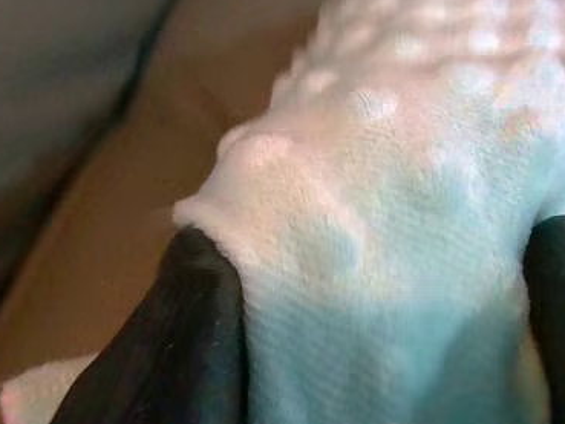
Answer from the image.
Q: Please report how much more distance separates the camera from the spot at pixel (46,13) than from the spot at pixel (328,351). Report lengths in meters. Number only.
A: 0.130
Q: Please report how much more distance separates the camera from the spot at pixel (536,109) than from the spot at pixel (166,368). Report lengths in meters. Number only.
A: 0.029
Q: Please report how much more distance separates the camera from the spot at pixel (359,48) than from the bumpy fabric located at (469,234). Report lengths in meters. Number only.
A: 0.052
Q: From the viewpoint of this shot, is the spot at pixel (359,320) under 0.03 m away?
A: no
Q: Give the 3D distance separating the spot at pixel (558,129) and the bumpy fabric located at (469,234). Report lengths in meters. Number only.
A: 0.026
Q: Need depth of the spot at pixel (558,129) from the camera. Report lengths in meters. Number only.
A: 0.095
